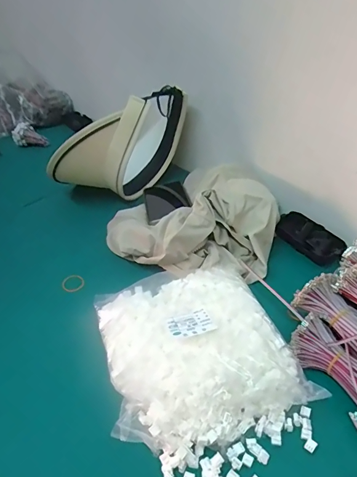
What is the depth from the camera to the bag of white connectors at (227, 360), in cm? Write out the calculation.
Edge pixels: (110, 434), (300, 365)
Physical span parallel to the image plane: about 22.5 cm
Span in the image = sqrt((300 - 110)^2 + (434 - 365)^2) = 202 px
Focal length: about 380 px
Depth = focal length * physical span / span in the image = 380 * 22.5 / 202 = 42.3 cm
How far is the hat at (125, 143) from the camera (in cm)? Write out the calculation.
Edge pixels: (56, 182), (183, 92)
Physical span parallel to the image plane: about 28.0 cm
Span in the image = sqrt((183 - 56)^2 + (182 - 92)^2) = 156 px
Depth = focal length * physical span / span in the image = 380 * 28.0 / 156 = 68.2 cm
